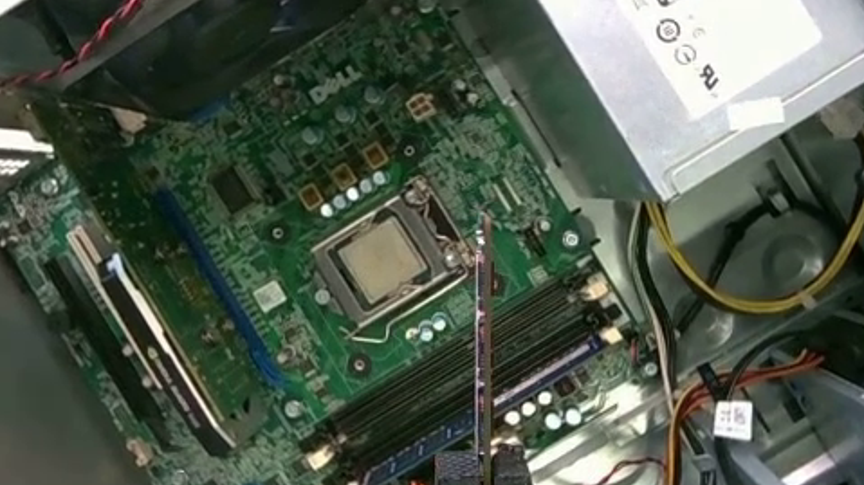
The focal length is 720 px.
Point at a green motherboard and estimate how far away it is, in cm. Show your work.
Position in the image: (282, 238)
Opposite edges: (90, 384), (525, 142)
Span in the image = √((525 - 90)² + (384 - 142)²) = 498 px
Physical span ≈ 24.3 cm
Depth = focal length · physical span / span in the image = 720 · 24.3 / 498 = 35.1 cm
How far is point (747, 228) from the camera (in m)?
0.348
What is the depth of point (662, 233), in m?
0.318
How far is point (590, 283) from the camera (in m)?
0.334
